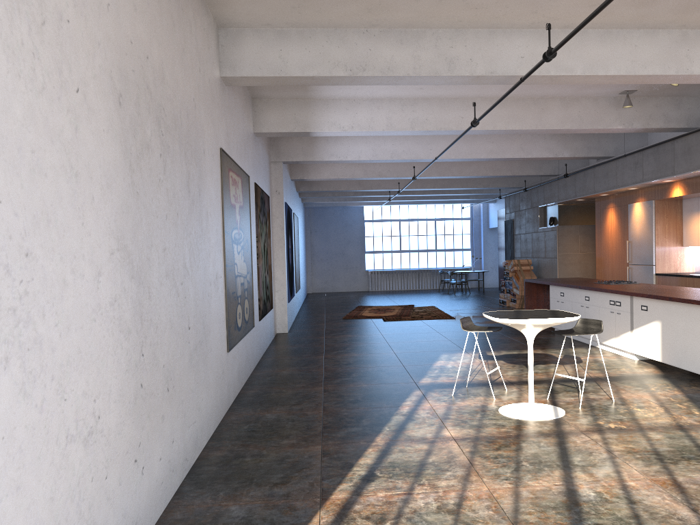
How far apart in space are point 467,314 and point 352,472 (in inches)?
433

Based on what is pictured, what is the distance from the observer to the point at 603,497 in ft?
12.5

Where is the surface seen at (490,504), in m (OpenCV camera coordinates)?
(0.71, 1.41, 3.73)

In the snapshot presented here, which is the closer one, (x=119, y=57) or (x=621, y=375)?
(x=119, y=57)

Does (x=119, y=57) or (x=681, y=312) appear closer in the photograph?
(x=119, y=57)

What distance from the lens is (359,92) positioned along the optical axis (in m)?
9.01

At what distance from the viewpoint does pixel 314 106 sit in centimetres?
931

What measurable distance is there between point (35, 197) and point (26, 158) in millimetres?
144

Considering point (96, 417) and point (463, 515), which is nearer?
point (96, 417)

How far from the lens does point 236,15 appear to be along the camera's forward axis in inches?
237

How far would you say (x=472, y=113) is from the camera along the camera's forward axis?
951 centimetres

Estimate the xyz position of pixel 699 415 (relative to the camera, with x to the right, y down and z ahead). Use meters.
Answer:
(2.98, 1.28, 5.56)

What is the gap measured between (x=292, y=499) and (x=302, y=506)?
0.14 m

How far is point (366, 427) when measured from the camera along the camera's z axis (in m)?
5.46

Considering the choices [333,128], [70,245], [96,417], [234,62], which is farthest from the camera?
[333,128]

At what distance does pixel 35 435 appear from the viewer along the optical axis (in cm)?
217

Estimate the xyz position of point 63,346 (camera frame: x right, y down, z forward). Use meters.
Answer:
(-1.25, 0.28, 2.42)

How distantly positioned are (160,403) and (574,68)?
18.0 ft

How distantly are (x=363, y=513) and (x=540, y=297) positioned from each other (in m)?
9.46

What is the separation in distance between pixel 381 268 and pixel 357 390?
1878cm

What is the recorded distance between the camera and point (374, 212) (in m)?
25.5

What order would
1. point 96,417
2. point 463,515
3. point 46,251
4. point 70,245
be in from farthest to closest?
point 463,515
point 96,417
point 70,245
point 46,251

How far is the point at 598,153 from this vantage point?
12665 millimetres
